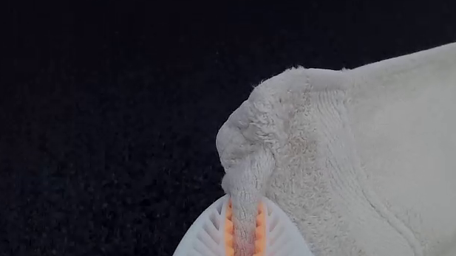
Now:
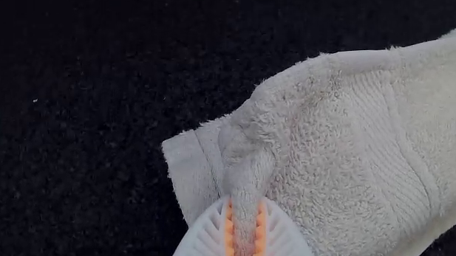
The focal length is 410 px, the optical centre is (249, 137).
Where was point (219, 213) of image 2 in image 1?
moved
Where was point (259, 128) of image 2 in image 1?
moved
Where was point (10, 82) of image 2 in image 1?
out of view
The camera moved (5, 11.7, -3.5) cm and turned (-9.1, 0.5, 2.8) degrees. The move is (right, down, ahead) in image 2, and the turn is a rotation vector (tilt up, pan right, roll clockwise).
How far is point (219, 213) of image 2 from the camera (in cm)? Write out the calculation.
Same point in image 1: it moved, so can't triangulate
Estimated depth: about 12.2 cm
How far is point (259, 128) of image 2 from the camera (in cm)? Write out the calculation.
Same point in image 1: it moved, so can't triangulate
Estimated depth: about 13.9 cm
